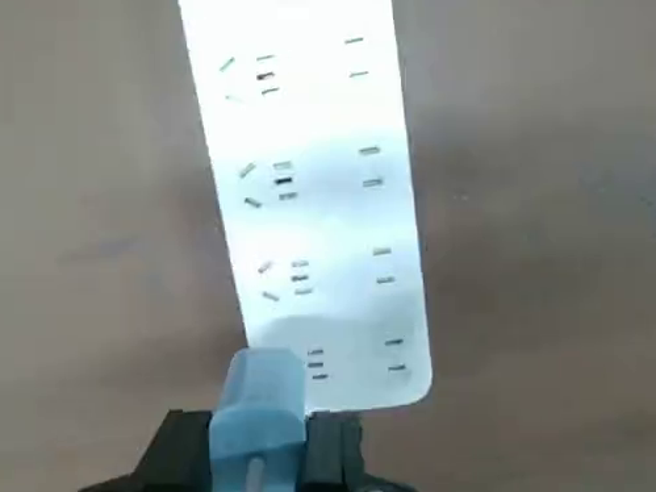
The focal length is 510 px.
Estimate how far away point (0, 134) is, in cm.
23.6
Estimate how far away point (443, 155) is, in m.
0.223
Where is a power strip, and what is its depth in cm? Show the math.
Pixel: (292, 36)
Opposite edges: (217, 189), (409, 166)
Span in pixels = √((409 - 217)² + (189 - 166)²) = 193 px
Real span ≈ 7.9 cm
Depth = focal length × real span / span in pixels = 510 × 7.9 / 193 = 20.9 cm
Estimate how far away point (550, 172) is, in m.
0.221
